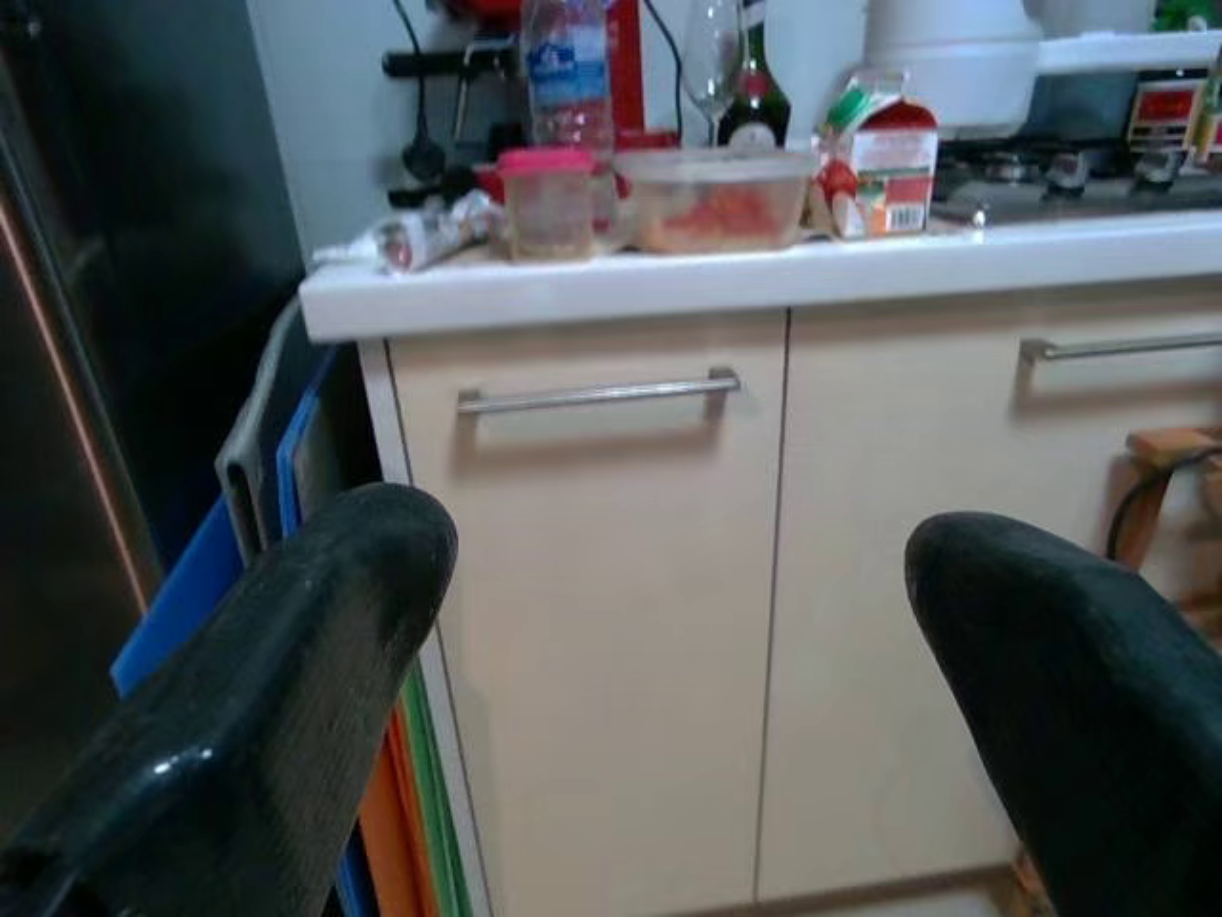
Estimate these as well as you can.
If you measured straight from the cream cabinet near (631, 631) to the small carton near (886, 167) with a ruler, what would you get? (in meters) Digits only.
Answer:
0.412
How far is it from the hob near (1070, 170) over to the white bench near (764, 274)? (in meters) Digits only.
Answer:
0.285
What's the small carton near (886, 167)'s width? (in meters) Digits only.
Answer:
0.079
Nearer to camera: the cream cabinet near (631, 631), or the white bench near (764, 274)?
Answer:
white bench
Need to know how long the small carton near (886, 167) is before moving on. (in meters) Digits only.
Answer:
0.114
